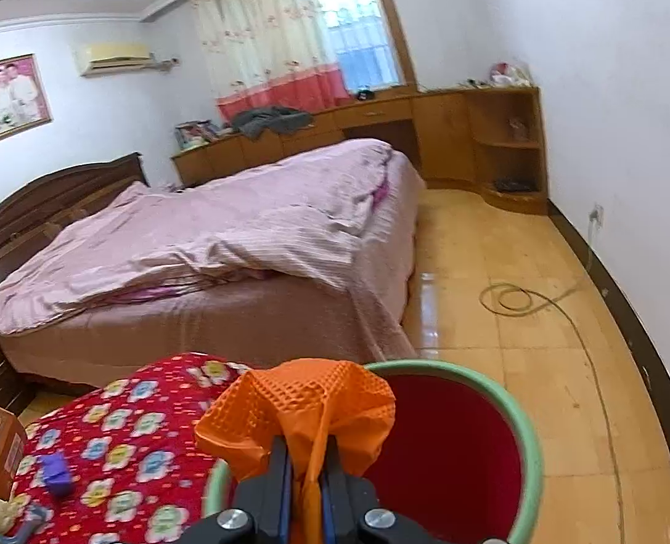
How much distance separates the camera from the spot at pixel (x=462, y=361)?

about 3.8 feet

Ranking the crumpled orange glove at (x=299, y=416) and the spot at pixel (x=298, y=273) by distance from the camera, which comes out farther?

the spot at pixel (x=298, y=273)

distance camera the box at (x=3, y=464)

about 0.4 feet

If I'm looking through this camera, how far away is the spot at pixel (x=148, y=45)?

about 10.0 feet

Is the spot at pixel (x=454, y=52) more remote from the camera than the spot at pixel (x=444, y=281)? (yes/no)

yes

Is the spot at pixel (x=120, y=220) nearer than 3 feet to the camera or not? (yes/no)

no

